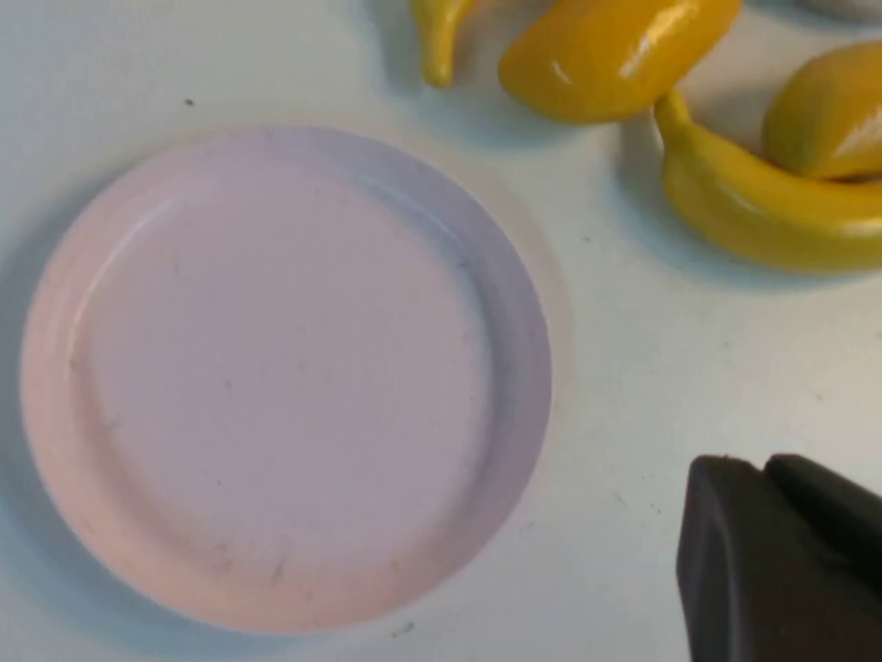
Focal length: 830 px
[request] With the gripper opened to 30 cm, will the pale pink plate fit between the fingers? Yes or no?
[reply] yes
[request] Find the distance between the banana at column 779, row 219 and the camera.
[reply] 33.4 cm
[request] From the camera, how far is the pale pink plate?
[reply] 31.1 cm
